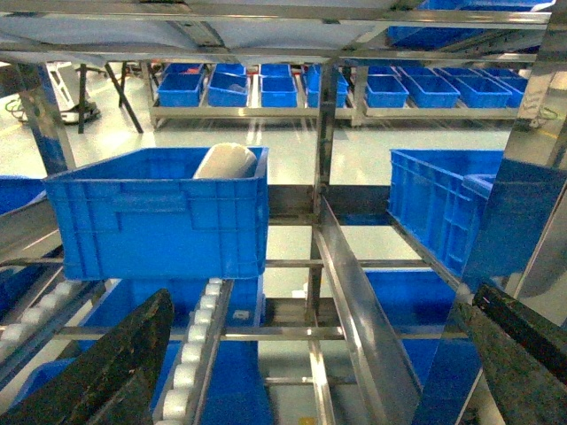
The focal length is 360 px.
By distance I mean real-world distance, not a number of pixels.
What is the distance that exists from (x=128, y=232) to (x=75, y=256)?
0.284 feet

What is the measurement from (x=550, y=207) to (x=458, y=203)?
0.427 meters

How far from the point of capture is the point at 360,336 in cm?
46.6

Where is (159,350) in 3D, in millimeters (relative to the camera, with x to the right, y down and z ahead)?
(-34, 32, 90)

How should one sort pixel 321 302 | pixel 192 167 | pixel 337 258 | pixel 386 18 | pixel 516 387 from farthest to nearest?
pixel 321 302 > pixel 192 167 > pixel 337 258 > pixel 386 18 > pixel 516 387

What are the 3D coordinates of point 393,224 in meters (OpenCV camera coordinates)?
(0.250, 0.006, 0.898)

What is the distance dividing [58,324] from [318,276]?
2.382 ft

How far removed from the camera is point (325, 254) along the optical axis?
2.283 feet

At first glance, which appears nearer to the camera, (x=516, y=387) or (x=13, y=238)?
(x=516, y=387)

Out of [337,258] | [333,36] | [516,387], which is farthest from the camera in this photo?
[337,258]

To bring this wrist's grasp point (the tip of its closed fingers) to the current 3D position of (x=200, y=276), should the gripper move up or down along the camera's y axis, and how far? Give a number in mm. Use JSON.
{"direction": "down", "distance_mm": 62}

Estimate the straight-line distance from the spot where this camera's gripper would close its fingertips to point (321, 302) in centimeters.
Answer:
114.8

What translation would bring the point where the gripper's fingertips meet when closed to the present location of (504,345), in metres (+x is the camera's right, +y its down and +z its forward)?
(0.042, 0.007, -0.014)

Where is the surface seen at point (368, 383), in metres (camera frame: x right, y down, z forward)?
(0.083, 0.180, 0.397)

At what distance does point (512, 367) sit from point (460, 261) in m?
0.528

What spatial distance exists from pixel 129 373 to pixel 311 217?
87.1 centimetres

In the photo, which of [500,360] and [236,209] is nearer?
[500,360]

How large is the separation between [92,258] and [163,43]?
0.326 metres

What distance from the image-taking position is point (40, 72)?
78.5 centimetres

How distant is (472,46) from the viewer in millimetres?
586

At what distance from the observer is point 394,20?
336 mm

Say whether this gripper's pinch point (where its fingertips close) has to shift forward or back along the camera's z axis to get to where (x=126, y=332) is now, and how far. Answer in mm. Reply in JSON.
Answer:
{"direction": "back", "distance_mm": 21}

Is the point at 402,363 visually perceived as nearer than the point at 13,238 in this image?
Yes

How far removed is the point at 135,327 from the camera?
8.0 centimetres

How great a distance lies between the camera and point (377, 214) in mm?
941

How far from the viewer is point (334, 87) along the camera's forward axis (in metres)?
0.847

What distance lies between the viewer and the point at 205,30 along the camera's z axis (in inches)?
16.43
